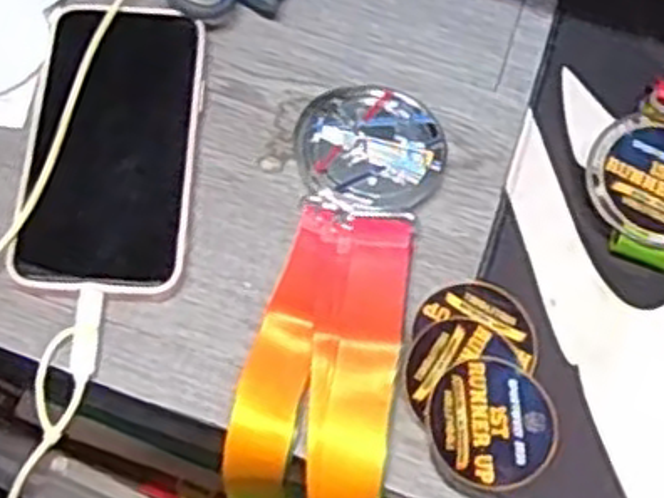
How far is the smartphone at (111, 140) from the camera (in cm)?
45.9
